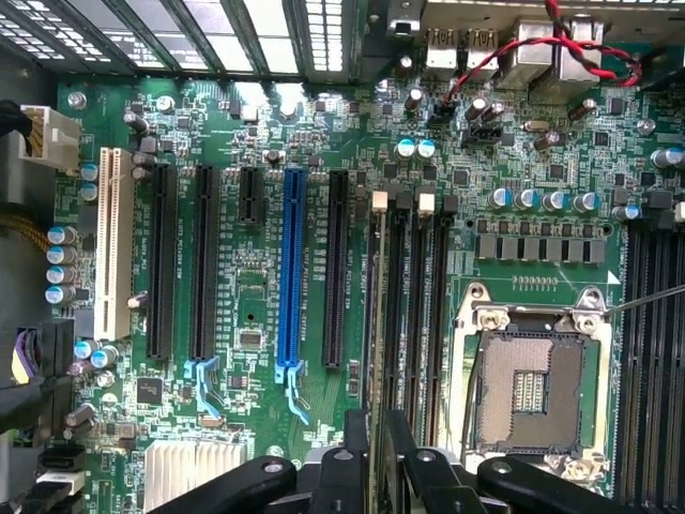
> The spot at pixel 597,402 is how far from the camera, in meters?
0.202 m
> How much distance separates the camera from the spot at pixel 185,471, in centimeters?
19.5 cm
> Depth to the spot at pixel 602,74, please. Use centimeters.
10.4 cm
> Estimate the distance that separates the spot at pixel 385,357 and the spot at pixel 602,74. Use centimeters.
14.0 cm
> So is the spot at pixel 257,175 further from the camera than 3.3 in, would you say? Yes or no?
Yes
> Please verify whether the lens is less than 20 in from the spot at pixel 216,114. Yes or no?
Yes
